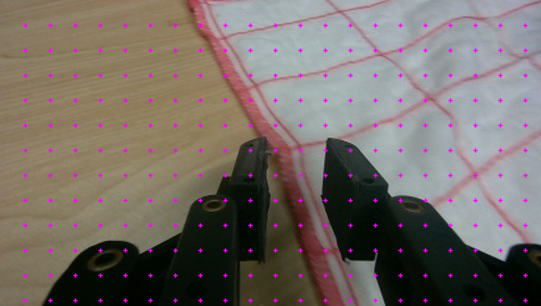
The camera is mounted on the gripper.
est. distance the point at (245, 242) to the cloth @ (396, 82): 13.7 centimetres
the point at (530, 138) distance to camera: 15.0 centimetres
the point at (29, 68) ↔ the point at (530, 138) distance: 27.8 centimetres
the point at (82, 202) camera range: 11.7 centimetres
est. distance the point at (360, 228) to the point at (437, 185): 7.9 centimetres
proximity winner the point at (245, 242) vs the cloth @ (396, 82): the point at (245, 242)
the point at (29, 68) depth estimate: 15.2 centimetres
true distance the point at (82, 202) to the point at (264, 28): 14.4 centimetres
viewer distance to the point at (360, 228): 7.6 centimetres
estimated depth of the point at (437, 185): 13.2 centimetres
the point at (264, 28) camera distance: 18.2 centimetres
